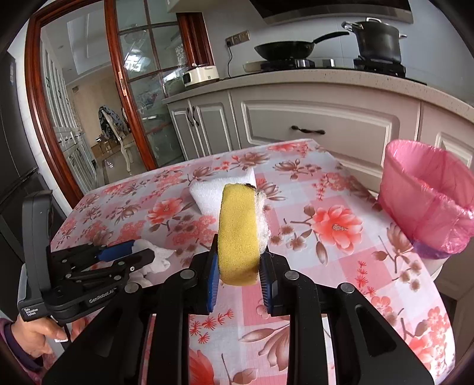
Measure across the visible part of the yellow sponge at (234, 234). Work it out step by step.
Real size ≈ 2.2 cm
Edges: (218, 234), (256, 234)
Size in the image = 256 − 218 = 38 px
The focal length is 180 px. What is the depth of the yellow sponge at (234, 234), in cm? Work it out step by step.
Depth = focal length × real size ÷ size in the image = 180 × 2.2 ÷ 38 = 10.4 cm
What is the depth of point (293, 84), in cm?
49.4
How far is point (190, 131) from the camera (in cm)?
117.3
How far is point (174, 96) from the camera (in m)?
1.042
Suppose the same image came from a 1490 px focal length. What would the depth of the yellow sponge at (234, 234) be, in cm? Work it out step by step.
Depth = focal length × real size ÷ size in the image = 1490 × 2.2 ÷ 38 = 86.3 cm
